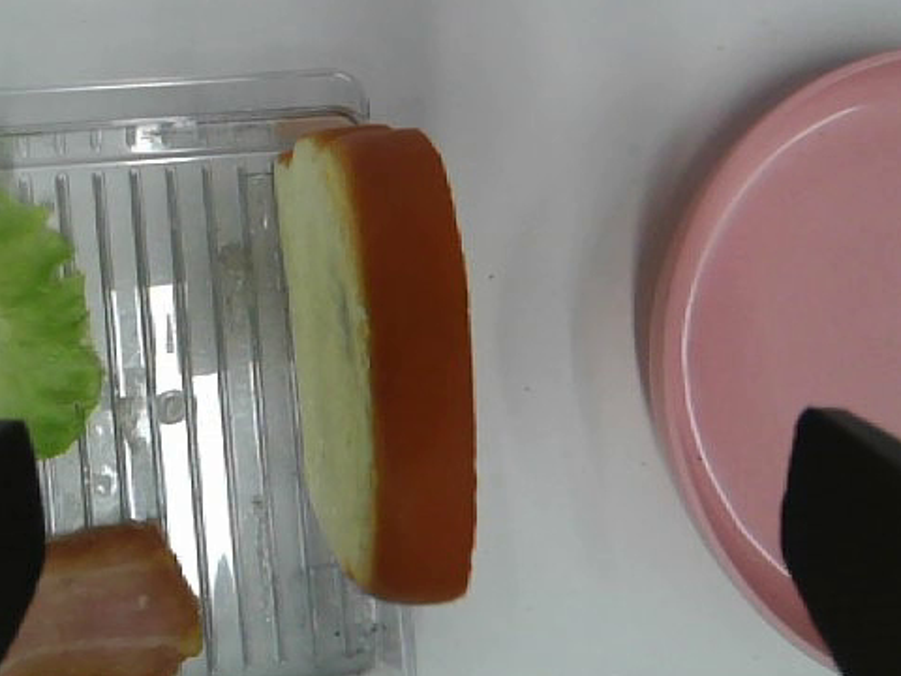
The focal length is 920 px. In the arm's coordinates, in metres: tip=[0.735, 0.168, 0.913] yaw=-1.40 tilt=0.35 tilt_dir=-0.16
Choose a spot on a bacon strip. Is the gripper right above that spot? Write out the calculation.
Bacon strip: pixel (113, 611)
Going straight down, the gripper lands at: (378, 406)
Error right in the image ≈ -0.067 m
Error up in the image ≈ -0.089 m
Image right, in the arm's axes = (cos(yaw), sin(yaw)) = (cos(-1.40), sin(-1.40)) = (0.170, -0.985)
Image up, in the arm's axes = (-sin(yaw), cos(yaw)) = (0.985, 0.170)
Move = error right × image right + error up × image up = -0.067 × (0.170, -0.985) + (-0.089) × (0.985, 0.170) = (-0.099, 0.051) m
Goal = tip + move = (0.735, 0.168) + (-0.099, 0.051) = (0.636, 0.219) m
Length of the move = √((-0.099)² + 0.051²) = 0.111 m
Lined up (within 0.02 m)? 0.111 ≥ 0.02, so no
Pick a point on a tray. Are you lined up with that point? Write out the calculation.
Tray: pixel (151, 173)
Going straight down, the gripper lands at: (378, 406)
Error right in the image ≈ -0.058 m
Error up in the image ≈ 0.046 m
Image right, in the arm's axes = (cos(yaw), sin(yaw)) = (cos(-1.40), sin(-1.40)) = (0.170, -0.985)
Image up, in the arm's axes = (-sin(yaw), cos(yaw)) = (0.985, 0.170)
Move = error right × image right + error up × image up = -0.058 × (0.170, -0.985) + 0.046 × (0.985, 0.170) = (0.035, 0.065) m
Goal = tip + move = (0.735, 0.168) + (0.035, 0.065) = (0.770, 0.233) m
Length of the move = √(0.035² + 0.065²) = 0.074 m
Lined up (within 0.02 m)? 0.074 ≥ 0.02, so no
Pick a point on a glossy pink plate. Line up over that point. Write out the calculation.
Glossy pink plate: pixel (839, 273)
Going straight down, the gripper lands at: (378, 406)
Error right in the image ≈ 0.173 m
Error up in the image ≈ 0.015 m
Image right, in the arm's axes = (cos(yaw), sin(yaw)) = (cos(-1.40), sin(-1.40)) = (0.170, -0.985)
Image up, in the arm's axes = (-sin(yaw), cos(yaw)) = (0.985, 0.170)
Move = error right × image right + error up × image up = 0.173 × (0.170, -0.985) + 0.015 × (0.985, 0.170) = (0.044, -0.168) m
Goal = tip + move = (0.735, 0.168) + (0.044, -0.168) = (0.779, 0.000) m
Length of the move = √(0.044² + (-0.168)²) = 0.174 m
Lined up before moving (within 0.02 m)? 0.174 ≥ 0.02, so no
